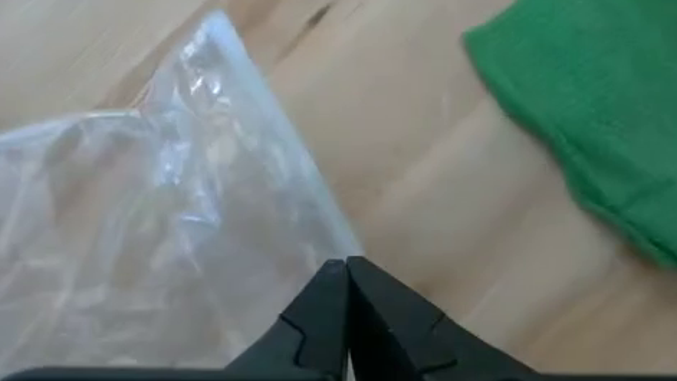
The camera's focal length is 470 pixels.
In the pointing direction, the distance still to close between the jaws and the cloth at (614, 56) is 6.0 cm.
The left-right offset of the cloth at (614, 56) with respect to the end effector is 9.3 cm to the right.
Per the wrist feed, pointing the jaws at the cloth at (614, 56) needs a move up.
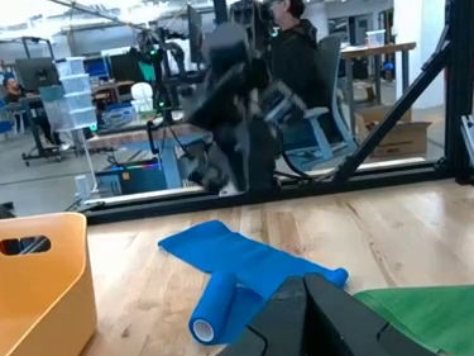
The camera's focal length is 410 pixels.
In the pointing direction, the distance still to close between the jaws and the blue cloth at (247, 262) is 38.2 cm.
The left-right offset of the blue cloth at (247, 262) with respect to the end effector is 3.5 cm to the left.
